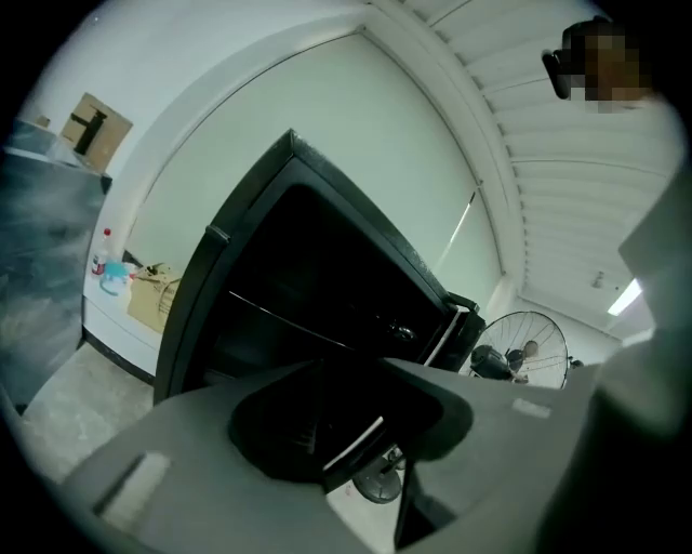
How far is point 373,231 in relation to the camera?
0.528 ft

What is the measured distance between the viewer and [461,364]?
23.4 cm

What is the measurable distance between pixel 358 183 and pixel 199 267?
0.84 m

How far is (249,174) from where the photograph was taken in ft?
0.35

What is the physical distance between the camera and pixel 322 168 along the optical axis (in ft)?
0.41

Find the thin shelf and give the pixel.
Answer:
(289, 321)

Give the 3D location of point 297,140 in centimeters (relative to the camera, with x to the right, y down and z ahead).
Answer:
(-4.1, -11.5, 11.0)

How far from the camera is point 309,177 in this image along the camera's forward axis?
0.407 ft

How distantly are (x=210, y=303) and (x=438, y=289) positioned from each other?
285 mm

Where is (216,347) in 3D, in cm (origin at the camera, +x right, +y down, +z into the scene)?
(-36.5, 20.0, 36.6)

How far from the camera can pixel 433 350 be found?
0.866ft

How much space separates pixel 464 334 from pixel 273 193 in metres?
0.34

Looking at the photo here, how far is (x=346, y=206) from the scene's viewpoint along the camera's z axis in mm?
143

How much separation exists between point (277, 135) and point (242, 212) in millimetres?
756

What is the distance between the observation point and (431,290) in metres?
0.23
